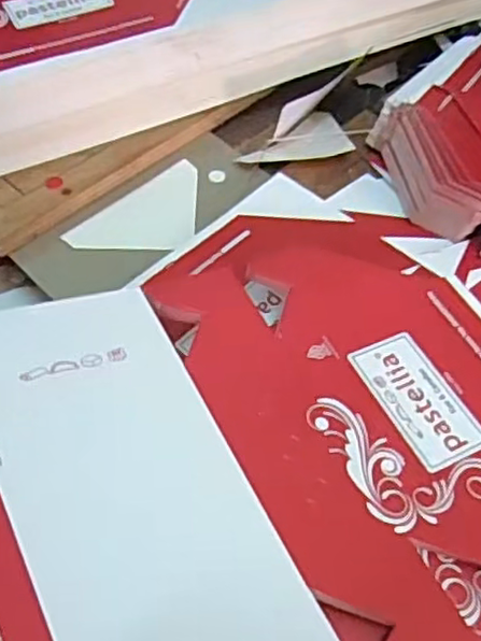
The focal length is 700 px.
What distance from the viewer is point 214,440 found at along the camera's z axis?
0.381m

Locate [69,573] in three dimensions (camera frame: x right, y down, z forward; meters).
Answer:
(-0.077, 0.114, 0.310)

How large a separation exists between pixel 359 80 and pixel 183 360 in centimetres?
43.6

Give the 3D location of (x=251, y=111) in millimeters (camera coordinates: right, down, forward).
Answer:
(9, -191, 650)

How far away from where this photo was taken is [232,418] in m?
0.391

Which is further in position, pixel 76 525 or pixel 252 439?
pixel 252 439

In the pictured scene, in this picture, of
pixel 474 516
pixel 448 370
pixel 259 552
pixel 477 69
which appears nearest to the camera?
pixel 259 552

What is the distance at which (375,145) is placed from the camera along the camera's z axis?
2.048 feet

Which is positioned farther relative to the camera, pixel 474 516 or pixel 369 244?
pixel 369 244

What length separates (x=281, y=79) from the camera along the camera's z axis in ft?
2.069

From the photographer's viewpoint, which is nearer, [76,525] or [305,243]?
[76,525]

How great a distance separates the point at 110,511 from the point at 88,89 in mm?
372

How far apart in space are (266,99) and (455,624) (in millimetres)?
473

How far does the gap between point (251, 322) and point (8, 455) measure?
173 millimetres

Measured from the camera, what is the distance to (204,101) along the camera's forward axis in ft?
2.009

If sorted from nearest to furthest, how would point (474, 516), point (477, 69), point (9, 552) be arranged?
point (9, 552), point (474, 516), point (477, 69)

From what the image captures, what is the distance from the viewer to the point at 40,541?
1.029 feet

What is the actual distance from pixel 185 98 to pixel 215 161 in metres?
0.059

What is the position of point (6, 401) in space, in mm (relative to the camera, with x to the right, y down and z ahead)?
(-120, 42, 354)

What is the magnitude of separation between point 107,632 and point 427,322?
27.7 centimetres

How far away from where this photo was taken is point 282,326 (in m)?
0.447

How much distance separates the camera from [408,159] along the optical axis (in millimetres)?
571

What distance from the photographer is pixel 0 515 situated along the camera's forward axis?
0.315m
